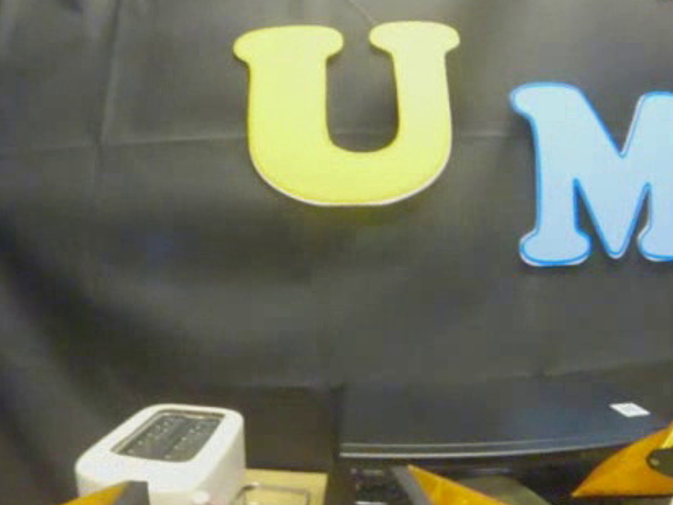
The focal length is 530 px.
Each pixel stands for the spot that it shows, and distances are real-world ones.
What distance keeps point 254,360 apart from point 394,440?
0.36 meters

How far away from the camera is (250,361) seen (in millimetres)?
747

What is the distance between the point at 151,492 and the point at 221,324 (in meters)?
0.38

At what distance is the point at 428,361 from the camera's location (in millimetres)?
746

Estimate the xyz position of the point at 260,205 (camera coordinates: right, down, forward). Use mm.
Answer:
(-109, -78, 750)

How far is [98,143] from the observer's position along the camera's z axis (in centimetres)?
76.3

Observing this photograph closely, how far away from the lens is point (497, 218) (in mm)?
756

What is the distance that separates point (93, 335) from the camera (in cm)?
74.2

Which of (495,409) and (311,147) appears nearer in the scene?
(495,409)

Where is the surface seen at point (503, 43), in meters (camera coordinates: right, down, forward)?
(0.293, -0.391, 0.784)

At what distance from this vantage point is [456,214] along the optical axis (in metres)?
0.76

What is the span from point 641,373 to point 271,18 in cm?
89.8

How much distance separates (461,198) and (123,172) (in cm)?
51.9

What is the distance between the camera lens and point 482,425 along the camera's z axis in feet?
1.55

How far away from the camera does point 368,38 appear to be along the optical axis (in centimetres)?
78.9

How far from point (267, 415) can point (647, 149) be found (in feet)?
2.60

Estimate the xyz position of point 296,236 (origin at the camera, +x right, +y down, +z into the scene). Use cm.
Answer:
(-5.7, -2.7, 75.0)

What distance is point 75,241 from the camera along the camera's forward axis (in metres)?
0.74

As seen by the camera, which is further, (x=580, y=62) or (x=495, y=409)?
(x=580, y=62)

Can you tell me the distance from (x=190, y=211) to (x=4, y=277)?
34.3 centimetres
